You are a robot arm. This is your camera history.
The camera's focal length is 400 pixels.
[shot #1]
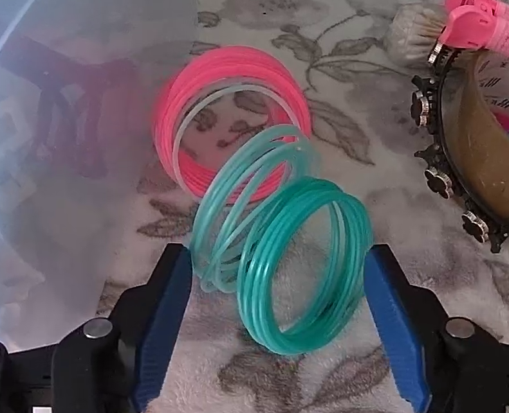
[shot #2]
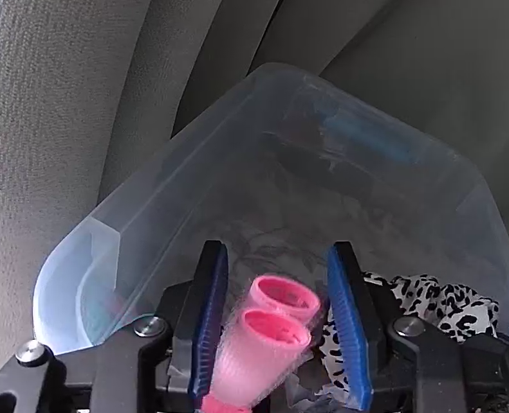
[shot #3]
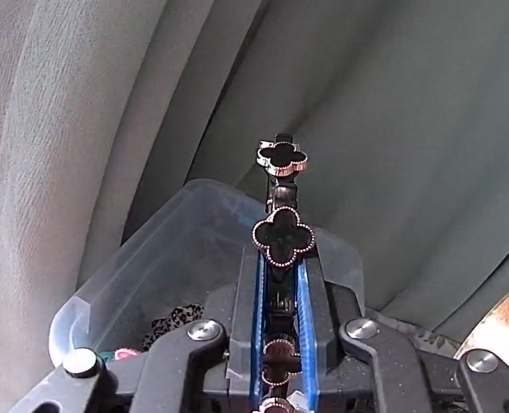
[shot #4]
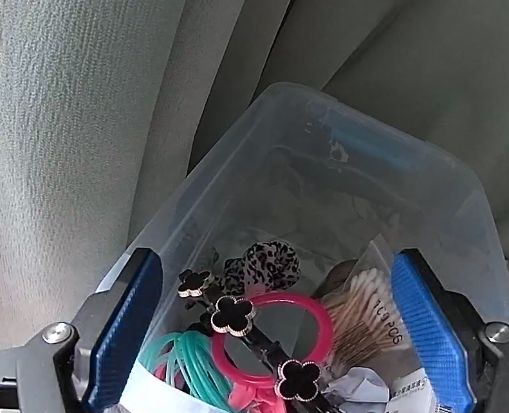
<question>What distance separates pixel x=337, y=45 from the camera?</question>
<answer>34.4 cm</answer>
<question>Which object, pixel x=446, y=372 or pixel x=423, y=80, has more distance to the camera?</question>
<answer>pixel x=423, y=80</answer>
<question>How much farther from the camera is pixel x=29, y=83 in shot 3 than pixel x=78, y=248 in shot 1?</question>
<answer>3.9 cm</answer>
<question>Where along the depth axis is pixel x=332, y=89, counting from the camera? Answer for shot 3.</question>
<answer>46.4 cm</answer>
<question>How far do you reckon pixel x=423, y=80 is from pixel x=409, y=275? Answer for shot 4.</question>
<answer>29.7 cm</answer>
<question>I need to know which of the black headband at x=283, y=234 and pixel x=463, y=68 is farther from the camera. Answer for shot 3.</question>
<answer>pixel x=463, y=68</answer>
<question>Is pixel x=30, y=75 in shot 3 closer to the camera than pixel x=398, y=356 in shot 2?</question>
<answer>no</answer>
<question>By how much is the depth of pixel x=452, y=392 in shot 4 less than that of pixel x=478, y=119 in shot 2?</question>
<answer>32.2 cm</answer>
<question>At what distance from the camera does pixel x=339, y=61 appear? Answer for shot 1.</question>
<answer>22.7 cm</answer>
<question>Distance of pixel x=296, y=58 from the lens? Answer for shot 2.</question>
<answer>41.8 cm</answer>
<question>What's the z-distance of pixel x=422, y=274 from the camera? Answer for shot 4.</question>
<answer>10.0 cm</answer>
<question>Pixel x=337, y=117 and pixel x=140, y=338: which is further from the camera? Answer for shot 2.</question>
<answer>pixel x=337, y=117</answer>
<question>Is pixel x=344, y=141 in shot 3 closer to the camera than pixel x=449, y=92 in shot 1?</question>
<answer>no</answer>
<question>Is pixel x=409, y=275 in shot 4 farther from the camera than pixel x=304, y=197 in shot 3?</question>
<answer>no</answer>
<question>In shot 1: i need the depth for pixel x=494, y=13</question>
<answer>14.4 cm</answer>
